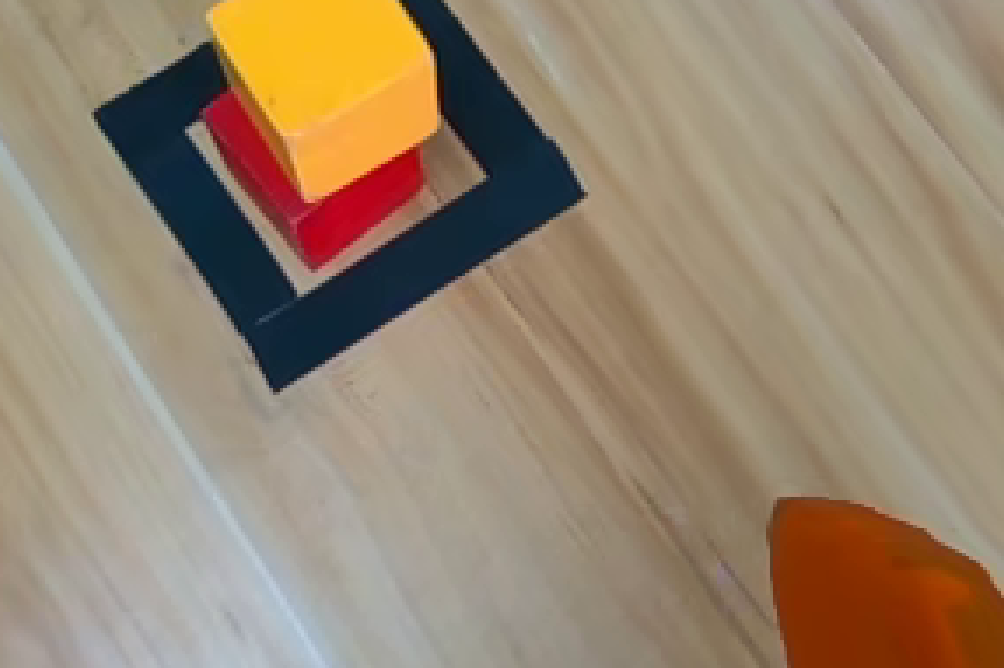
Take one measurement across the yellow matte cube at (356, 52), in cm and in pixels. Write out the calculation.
Physical span ≈ 4.0 cm
Endpoints: (257, 110), (411, 20)
Span in pixels = √((411 - 257)² + (110 - 20)²) = 178 px
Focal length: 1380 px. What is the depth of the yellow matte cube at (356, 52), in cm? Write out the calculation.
Distance = focal length × physical span / span in pixels = 1380 × 4.0 / 178 = 31.0 cm
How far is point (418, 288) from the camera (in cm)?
38.1
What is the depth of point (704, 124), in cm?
37.9
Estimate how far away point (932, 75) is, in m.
0.374
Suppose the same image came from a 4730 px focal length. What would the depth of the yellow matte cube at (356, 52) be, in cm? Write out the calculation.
Distance = focal length × physical span / span in pixels = 4730 × 4.0 / 178 = 106.3 cm
